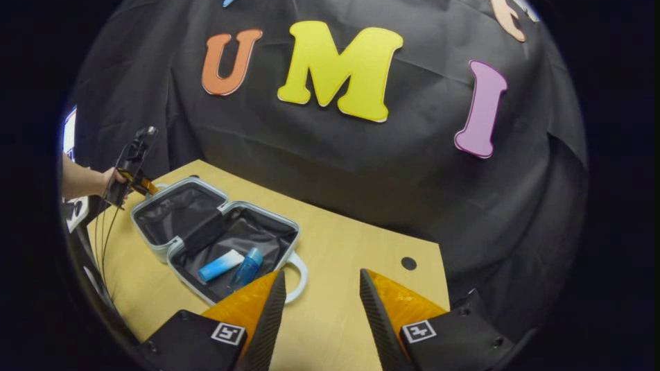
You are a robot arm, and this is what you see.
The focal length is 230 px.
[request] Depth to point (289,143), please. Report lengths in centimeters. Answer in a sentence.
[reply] In camera coordinates, point (289,143) has a depth of 74.9cm.
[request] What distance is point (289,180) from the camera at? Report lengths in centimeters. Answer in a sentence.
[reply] Along the camera's viewing axis, point (289,180) is 80.7cm out.
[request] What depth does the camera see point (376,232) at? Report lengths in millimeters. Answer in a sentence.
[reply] The z-distance from the camera to point (376,232) is 729mm.
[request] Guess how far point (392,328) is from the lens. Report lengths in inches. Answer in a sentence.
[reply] Measured from the camera, point (392,328) is 3.1in away.
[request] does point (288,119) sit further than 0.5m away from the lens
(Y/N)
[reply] Y.
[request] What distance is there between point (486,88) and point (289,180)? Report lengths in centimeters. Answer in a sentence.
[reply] As the crow flies, point (486,88) to point (289,180) is 76.6cm.
